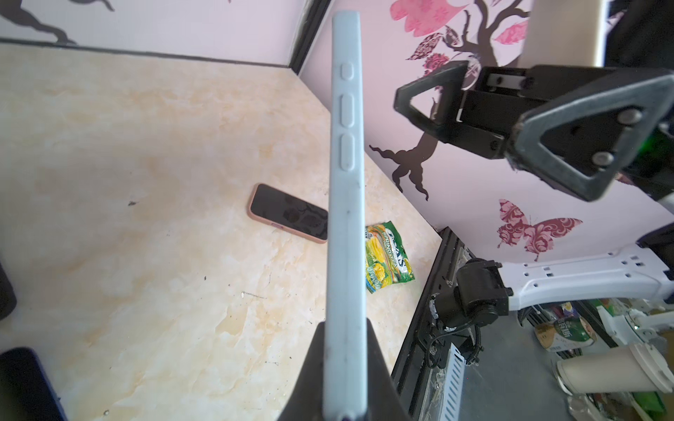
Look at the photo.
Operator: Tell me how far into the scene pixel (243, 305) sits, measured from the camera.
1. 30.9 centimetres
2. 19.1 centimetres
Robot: 1
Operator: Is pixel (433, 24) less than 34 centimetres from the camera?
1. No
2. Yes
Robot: 1
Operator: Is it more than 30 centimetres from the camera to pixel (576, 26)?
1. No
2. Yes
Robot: 1
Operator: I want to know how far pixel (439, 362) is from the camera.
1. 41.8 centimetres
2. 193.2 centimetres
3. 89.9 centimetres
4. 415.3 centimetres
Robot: 1
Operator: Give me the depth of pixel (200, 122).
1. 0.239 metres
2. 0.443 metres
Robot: 2
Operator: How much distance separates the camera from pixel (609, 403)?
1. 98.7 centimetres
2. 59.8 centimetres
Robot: 2
